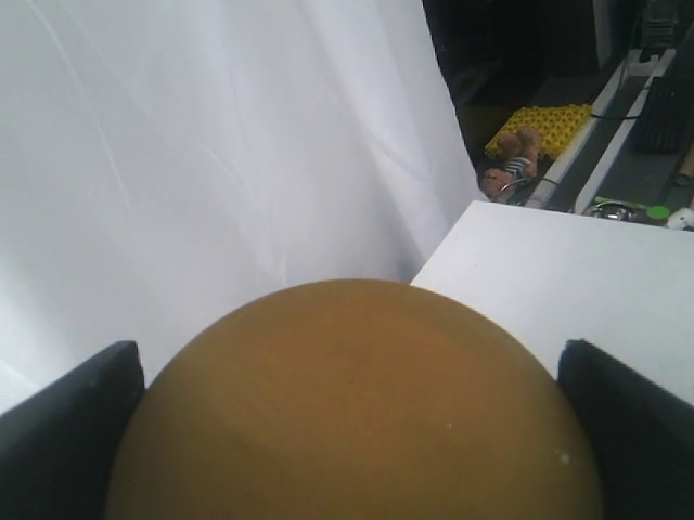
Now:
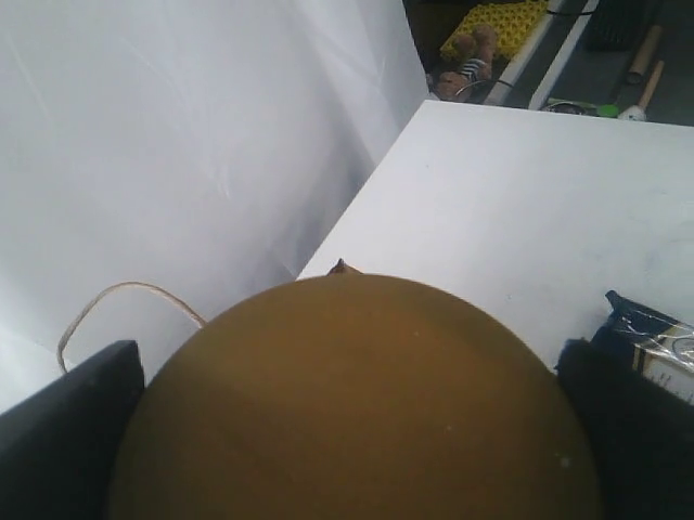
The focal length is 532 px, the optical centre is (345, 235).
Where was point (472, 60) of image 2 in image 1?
[517, 158]
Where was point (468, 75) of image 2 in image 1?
[513, 172]
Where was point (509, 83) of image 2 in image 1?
[554, 182]
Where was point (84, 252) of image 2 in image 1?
[148, 338]
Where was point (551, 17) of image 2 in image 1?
[595, 121]
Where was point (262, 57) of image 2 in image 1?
[324, 160]
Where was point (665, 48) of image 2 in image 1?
out of view
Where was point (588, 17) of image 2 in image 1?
[632, 122]
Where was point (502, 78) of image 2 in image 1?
[547, 176]
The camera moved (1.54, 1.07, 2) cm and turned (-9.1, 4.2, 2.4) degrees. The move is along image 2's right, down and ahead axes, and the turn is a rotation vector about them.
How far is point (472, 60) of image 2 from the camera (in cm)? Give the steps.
Same point in image 1: (517, 158)
Lens distortion: small
Without the rotation = (517, 158) rotated by (9.1, -4.2, -2.4) degrees = (475, 65)
Shift in y = 65 − 60 = 5 px, too small to triangulate
Estimated depth ≈ 179.9 cm
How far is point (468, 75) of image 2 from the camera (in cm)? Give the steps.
Same point in image 1: (513, 172)
Lens distortion: small
Without the rotation = (513, 172) rotated by (9.1, -4.2, -2.4) degrees = (471, 80)
Shift in y = 80 − 75 = 5 px, too small to triangulate
Estimated depth ≈ 178.1 cm
